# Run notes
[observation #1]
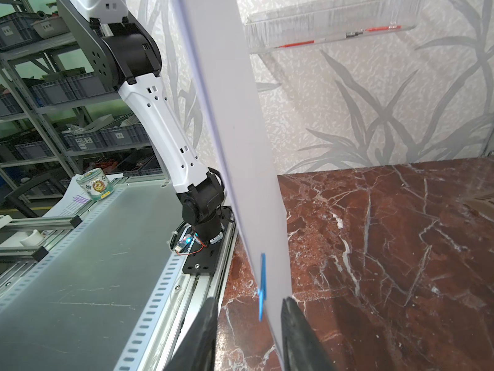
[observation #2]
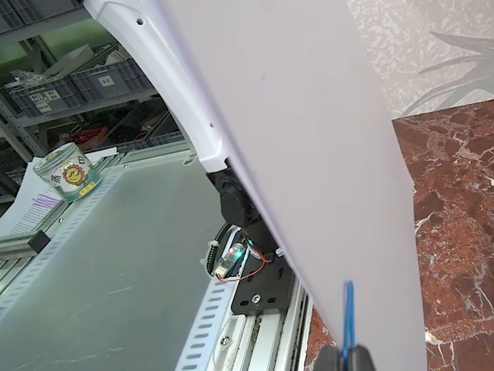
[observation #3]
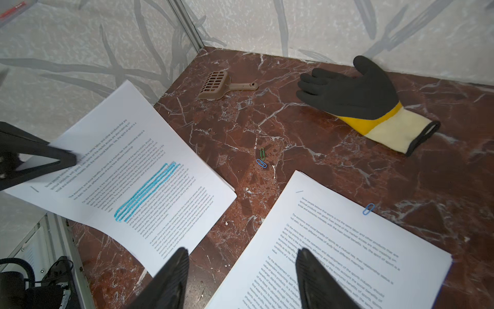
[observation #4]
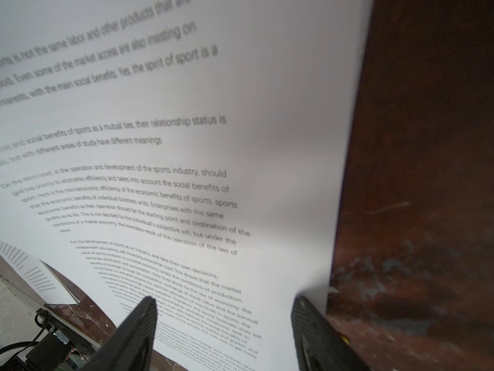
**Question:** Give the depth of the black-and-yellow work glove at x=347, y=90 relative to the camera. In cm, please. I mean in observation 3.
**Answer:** approx. 33.6cm

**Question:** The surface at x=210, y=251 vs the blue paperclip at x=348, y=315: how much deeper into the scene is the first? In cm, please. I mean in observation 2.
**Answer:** approx. 44.7cm

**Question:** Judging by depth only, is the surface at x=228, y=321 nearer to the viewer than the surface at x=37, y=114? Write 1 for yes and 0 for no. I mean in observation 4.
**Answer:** 0

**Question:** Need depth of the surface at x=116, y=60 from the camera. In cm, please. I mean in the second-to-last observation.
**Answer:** approx. 54.6cm

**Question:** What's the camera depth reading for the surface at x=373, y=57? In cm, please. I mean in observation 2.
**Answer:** approx. 64.2cm

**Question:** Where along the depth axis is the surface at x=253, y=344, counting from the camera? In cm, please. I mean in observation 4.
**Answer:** approx. 13.1cm

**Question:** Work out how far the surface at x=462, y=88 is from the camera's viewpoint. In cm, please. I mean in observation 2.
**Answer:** approx. 61.7cm

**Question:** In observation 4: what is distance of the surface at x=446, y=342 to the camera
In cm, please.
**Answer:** approx. 8.2cm

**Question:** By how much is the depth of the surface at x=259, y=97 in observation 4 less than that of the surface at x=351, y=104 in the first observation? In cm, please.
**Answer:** 55.3cm

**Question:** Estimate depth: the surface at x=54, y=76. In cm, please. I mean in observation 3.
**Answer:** approx. 45.8cm

